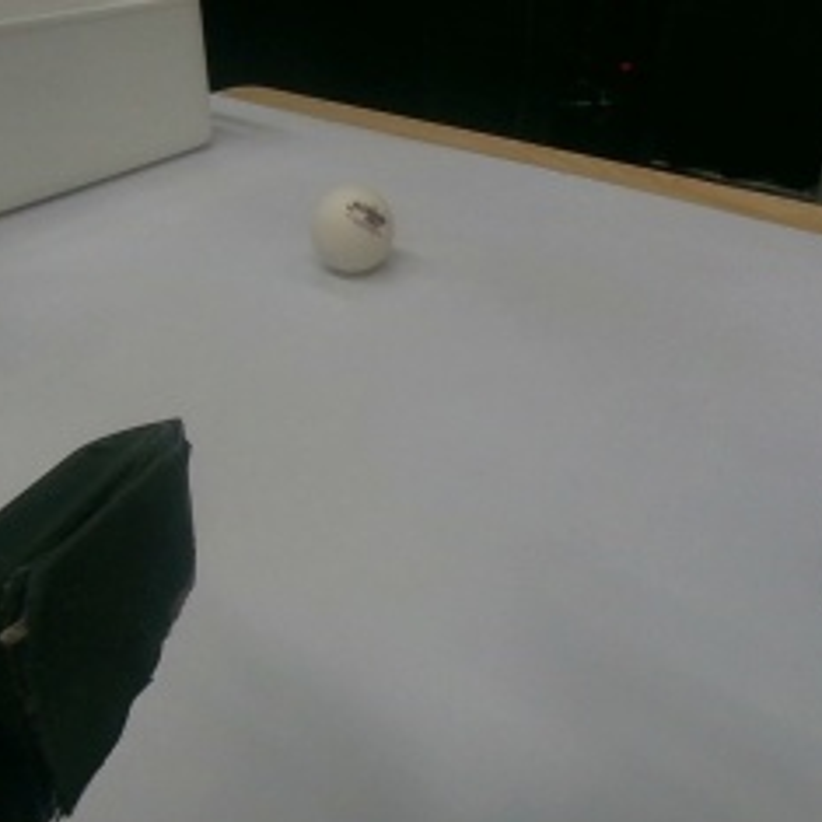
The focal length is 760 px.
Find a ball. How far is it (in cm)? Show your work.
Location: (351, 229)
Opposite edges: (353, 187), (353, 274)
Apparent size = 274 - 187 = 87 px
True size ~ 3.9 cm
Distance from the camera = focal length * true size / apparent size = 760 * 3.9 / 87 = 34.1 cm
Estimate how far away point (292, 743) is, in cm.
17.8
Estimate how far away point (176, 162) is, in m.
0.494
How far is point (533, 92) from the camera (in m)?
1.962
